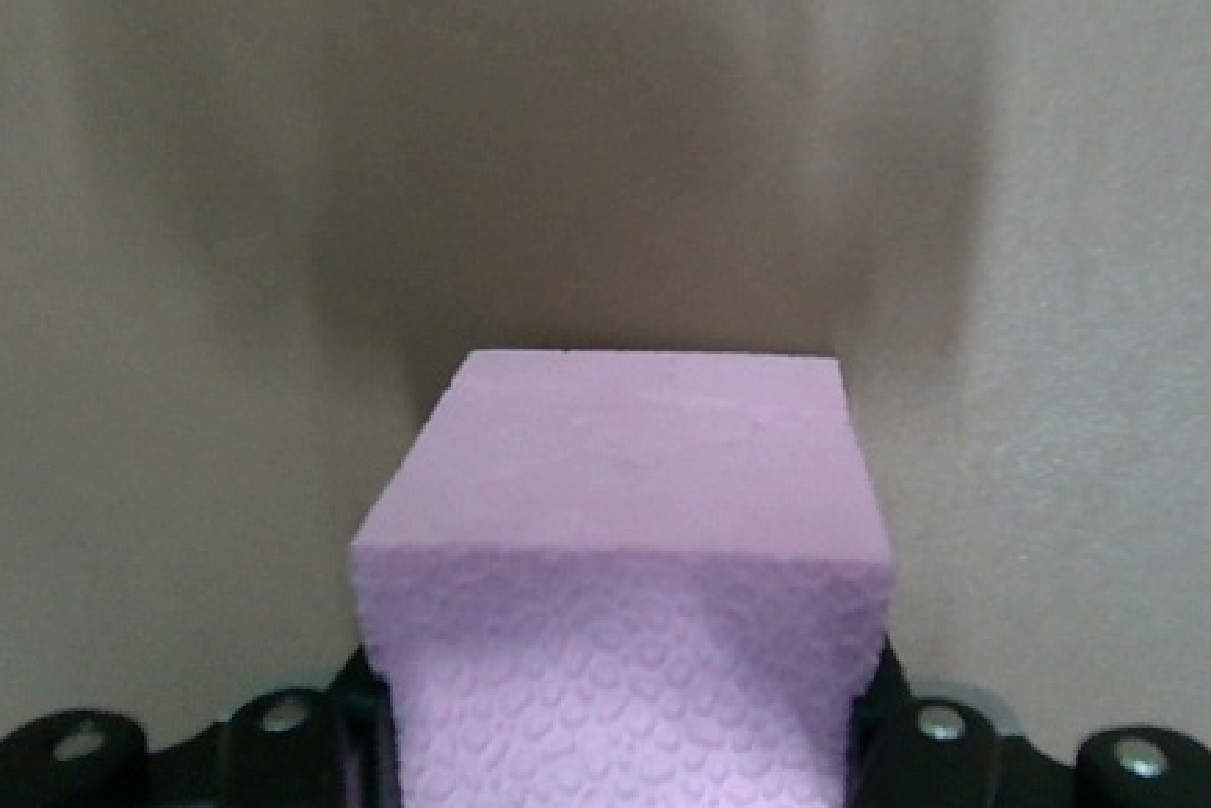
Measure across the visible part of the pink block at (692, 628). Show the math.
Actual size: about 5.8 cm
Edge pixels: (363, 628), (883, 628)
Size in the image = 883 - 363 = 520 px
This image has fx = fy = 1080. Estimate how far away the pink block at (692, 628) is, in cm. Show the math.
Depth = focal length * actual size / size in the image = 1080 * 5.8 / 520 = 12.0 cm
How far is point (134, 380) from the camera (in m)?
0.190
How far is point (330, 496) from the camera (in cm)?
19.2
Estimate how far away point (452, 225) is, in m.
0.175
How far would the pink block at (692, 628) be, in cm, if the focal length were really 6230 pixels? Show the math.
Depth = focal length * actual size / size in the image = 6230 * 5.8 / 520 = 69.5 cm
